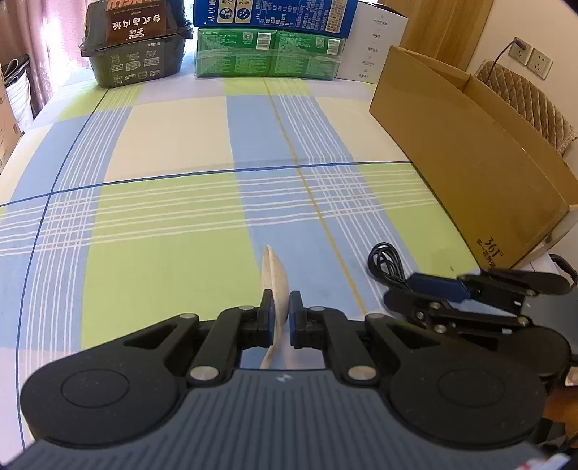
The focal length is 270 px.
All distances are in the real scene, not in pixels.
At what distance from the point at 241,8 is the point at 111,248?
39.3 cm

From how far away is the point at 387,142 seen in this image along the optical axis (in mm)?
358

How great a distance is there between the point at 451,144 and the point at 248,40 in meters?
0.35

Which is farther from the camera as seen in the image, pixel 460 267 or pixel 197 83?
pixel 197 83

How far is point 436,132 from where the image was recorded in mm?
278

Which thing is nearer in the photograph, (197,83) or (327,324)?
(327,324)

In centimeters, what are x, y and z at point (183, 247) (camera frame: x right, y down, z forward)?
(-8.2, 1.4, 20.8)

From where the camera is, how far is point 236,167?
27.4cm

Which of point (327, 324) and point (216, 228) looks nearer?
point (327, 324)

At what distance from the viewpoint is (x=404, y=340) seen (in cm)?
7.8

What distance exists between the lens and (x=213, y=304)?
0.601 feet

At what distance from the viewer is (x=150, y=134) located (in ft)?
0.95

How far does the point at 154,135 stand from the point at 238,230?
17.9 cm

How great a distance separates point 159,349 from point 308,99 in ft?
1.38

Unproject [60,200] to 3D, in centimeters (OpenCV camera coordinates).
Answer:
(-23.7, -3.1, 20.8)

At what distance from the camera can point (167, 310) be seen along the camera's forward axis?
0.567 feet

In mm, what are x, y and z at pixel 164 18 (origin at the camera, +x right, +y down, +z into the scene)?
(-190, -331, 292)

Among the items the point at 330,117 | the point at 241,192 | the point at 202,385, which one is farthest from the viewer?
the point at 330,117

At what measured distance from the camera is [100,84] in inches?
13.49

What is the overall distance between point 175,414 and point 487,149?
30.9cm

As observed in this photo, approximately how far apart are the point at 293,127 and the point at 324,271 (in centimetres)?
20.8

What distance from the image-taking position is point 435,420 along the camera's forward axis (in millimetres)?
39

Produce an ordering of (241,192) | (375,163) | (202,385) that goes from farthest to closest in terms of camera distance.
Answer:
(375,163)
(241,192)
(202,385)
